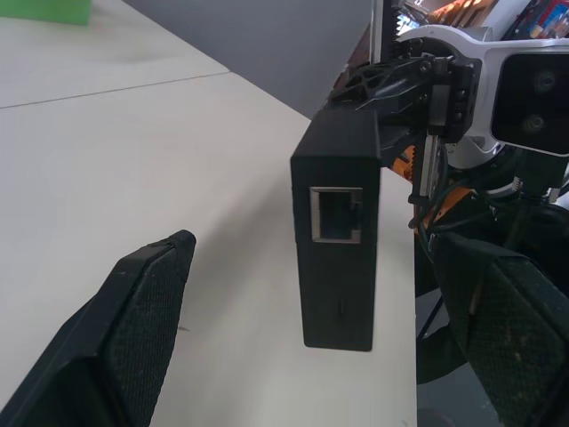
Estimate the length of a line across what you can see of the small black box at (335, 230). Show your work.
Physical span ≈ 1.8 cm
Endpoints: (295, 230), (376, 230)
Apparent span = 376 − 295 = 81 px
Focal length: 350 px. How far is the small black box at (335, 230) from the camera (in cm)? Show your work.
Distance from the camera = focal length × physical span / apparent span = 350 × 1.8 / 81 = 7.8 cm
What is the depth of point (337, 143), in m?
0.08
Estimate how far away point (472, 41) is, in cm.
15.9
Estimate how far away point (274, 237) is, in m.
0.34
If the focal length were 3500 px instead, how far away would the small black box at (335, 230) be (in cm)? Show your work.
Distance from the camera = focal length × physical span / apparent span = 3500 × 1.8 / 81 = 77.8 cm
